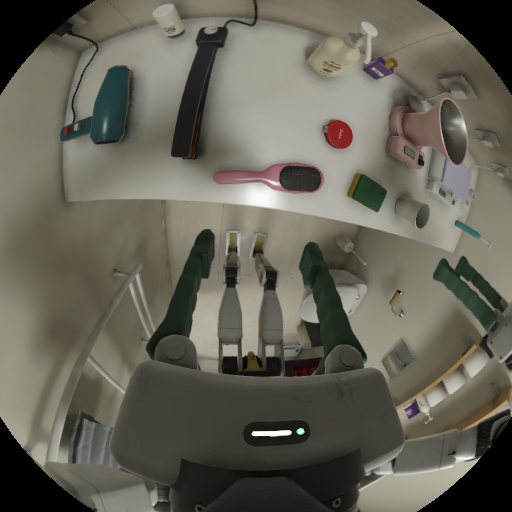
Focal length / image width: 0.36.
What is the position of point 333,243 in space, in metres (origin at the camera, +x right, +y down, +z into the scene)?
(0.666, -0.107, 1.467)

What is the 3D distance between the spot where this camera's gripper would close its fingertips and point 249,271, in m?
1.367

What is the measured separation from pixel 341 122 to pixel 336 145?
0.186ft

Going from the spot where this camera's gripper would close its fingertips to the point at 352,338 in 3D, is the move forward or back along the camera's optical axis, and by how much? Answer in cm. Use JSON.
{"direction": "back", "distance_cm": 9.6}

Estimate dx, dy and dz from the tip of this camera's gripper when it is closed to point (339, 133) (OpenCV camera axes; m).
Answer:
(0.173, -0.252, 0.118)

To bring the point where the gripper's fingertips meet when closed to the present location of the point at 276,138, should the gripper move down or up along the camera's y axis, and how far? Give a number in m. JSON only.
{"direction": "up", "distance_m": 0.233}

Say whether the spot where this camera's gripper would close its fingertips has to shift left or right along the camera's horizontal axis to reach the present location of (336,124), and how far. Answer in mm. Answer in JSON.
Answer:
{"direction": "right", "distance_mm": 165}

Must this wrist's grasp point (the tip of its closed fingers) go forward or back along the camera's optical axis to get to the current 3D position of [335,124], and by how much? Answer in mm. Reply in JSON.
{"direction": "forward", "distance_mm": 108}

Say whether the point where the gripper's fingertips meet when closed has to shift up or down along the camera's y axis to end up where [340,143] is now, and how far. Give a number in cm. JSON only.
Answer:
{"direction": "up", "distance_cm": 23.3}

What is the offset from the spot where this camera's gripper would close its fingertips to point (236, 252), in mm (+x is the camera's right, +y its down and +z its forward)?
(-144, -21, 1141)

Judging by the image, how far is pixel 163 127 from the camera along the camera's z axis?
27.6cm

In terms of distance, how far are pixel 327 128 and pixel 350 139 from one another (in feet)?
0.194

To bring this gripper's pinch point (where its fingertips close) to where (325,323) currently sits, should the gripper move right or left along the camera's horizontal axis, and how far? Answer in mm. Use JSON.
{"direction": "right", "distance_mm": 41}

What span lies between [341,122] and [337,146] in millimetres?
58

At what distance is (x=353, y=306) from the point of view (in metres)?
1.302

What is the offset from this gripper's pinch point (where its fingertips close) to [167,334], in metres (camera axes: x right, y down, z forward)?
(-0.043, 0.041, -0.105)

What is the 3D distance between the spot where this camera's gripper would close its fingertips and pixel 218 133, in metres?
0.279

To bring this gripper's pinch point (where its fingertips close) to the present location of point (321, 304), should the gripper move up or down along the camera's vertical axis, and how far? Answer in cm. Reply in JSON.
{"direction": "down", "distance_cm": 3.8}

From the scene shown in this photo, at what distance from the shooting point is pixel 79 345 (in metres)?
0.358

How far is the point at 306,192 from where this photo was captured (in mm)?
361
